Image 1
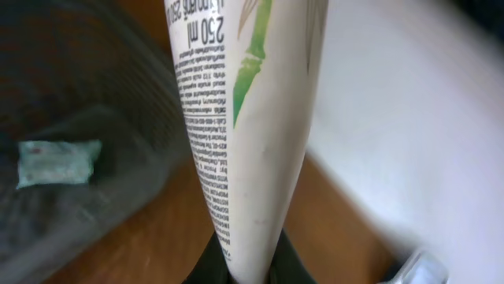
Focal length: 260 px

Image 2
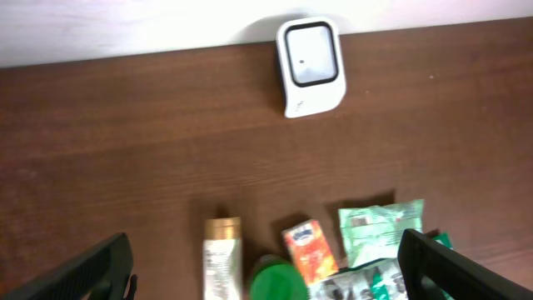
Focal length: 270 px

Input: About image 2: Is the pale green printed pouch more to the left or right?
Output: right
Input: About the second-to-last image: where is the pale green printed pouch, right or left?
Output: left
